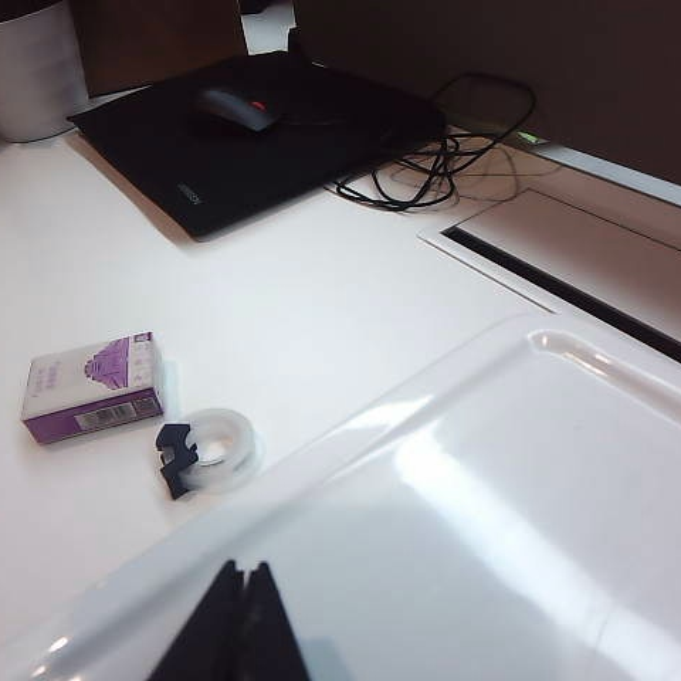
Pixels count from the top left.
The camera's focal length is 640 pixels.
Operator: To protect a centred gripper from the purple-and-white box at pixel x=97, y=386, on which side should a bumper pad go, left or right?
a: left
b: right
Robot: a
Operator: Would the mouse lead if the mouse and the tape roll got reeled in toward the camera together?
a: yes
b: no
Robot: b
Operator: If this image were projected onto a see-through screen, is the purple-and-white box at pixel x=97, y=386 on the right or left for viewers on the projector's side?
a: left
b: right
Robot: a
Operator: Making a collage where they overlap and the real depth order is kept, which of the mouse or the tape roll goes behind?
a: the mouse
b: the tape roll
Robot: a
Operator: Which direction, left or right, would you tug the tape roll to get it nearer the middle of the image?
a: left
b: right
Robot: b
